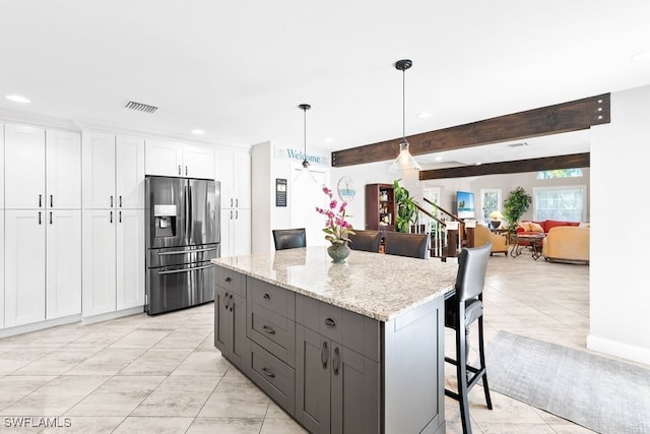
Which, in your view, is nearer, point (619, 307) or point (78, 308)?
point (619, 307)

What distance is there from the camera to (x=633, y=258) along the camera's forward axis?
2.68 metres

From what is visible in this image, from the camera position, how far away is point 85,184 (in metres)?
3.59

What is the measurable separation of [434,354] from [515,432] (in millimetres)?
790

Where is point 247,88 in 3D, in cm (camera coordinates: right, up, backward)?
(-67, 110, -270)

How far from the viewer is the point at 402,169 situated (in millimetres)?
2629

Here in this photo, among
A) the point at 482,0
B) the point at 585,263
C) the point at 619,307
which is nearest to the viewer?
the point at 482,0

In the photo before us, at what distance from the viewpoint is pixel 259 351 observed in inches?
86.5

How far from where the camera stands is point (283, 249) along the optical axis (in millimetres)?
3539

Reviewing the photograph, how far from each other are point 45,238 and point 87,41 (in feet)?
8.46

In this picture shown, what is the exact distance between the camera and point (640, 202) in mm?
2643

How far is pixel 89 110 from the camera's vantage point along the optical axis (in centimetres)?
322

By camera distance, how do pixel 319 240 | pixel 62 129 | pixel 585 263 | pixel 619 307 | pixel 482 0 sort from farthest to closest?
pixel 585 263, pixel 319 240, pixel 62 129, pixel 619 307, pixel 482 0

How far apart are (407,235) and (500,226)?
28.5 ft

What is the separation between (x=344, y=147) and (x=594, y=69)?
3.35 meters

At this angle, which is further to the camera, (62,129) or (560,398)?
(62,129)

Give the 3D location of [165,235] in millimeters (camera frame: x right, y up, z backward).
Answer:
(-2025, -231, -3965)

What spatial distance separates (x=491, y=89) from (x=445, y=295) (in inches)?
77.4

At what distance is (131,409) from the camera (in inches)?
81.8

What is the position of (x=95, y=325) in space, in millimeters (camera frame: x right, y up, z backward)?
(-2638, -1252, -3607)

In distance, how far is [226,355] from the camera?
2635mm

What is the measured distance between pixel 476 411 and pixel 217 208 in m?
3.69
